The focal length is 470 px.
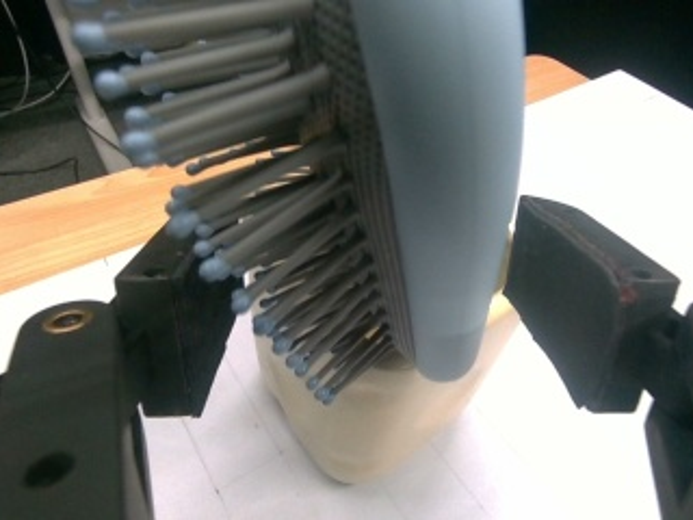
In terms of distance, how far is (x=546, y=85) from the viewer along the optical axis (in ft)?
1.60

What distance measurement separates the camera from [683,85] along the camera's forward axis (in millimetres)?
586

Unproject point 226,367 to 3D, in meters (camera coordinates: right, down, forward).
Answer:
(-0.059, 0.053, 0.233)

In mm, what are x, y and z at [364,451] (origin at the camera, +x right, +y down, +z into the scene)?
(6, 66, 162)

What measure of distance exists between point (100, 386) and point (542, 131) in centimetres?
41.6

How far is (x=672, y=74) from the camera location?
0.59 metres

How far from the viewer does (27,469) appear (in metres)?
0.05

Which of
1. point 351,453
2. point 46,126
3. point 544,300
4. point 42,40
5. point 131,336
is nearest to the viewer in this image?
point 131,336

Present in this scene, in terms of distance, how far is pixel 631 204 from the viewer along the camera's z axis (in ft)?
1.14

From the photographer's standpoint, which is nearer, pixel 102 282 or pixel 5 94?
pixel 102 282

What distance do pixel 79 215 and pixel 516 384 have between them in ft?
0.96

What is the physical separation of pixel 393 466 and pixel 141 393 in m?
0.14

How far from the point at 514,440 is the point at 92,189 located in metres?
0.31

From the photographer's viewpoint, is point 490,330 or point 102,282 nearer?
point 490,330

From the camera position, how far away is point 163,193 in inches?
13.12

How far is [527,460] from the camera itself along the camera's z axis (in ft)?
0.70

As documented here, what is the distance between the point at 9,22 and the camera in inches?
48.20

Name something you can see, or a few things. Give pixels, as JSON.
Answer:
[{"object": "pale blue hairbrush", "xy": [436, 163]}]
